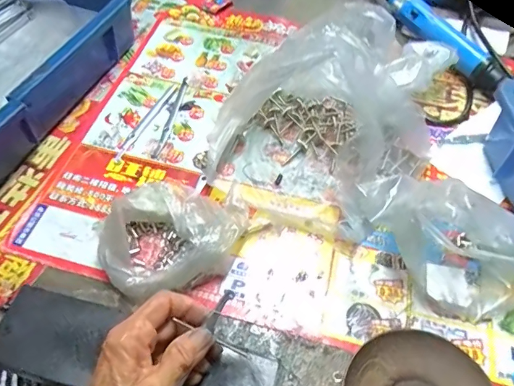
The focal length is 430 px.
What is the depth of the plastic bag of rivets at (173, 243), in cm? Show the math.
Opposite edges: (100, 230), (246, 230)
Actual size ~ 12.9 cm
Size in the image = 246 - 100 = 146 px
Depth = focal length * actual size / size in the image = 430 * 12.9 / 146 = 38.0 cm
